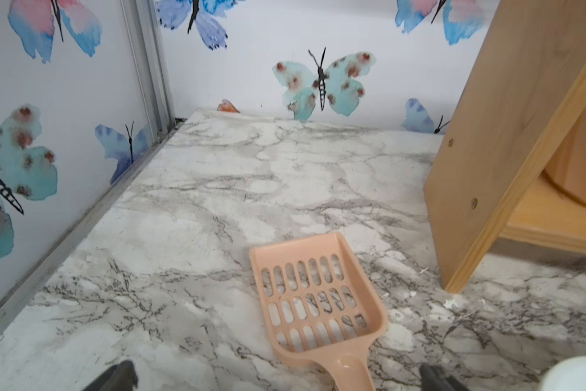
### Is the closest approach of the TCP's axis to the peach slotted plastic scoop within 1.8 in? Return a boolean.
False

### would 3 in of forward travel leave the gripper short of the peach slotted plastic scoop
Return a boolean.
True

